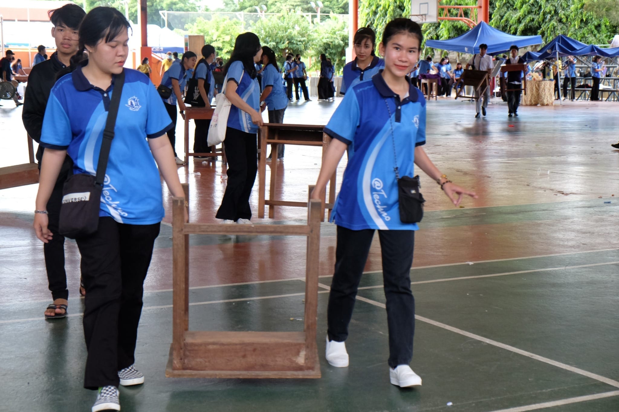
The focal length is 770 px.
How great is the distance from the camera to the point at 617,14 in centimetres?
3950

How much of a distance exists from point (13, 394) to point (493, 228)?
17.2ft

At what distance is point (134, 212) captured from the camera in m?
3.37

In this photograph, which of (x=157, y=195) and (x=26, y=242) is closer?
(x=157, y=195)

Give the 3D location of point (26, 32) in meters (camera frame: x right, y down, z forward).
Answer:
(-20.25, -12.45, 54.88)

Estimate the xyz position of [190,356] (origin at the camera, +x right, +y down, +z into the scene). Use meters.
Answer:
(-0.56, 0.72, 3.65)

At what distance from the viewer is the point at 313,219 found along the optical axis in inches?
137

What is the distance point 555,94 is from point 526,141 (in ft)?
71.9

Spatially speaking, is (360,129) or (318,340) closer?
(360,129)

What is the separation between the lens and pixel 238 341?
3688 millimetres

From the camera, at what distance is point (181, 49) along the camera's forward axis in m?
54.9

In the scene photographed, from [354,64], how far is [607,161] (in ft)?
23.8

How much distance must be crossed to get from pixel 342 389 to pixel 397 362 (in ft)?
0.96

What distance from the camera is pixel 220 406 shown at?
346 cm

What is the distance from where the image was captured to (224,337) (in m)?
3.73

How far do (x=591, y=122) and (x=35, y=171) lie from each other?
1722 cm

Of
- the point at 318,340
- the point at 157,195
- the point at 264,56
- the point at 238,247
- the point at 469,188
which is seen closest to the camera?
the point at 157,195

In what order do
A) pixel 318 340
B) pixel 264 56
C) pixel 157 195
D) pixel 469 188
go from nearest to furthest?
pixel 157 195 → pixel 318 340 → pixel 469 188 → pixel 264 56

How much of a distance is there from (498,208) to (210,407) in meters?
5.95

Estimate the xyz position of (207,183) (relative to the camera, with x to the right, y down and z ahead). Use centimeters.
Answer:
(-143, -32, 1072)

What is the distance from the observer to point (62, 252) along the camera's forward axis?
15.6ft

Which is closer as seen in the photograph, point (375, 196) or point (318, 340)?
point (375, 196)

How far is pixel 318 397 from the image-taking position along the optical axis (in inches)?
141
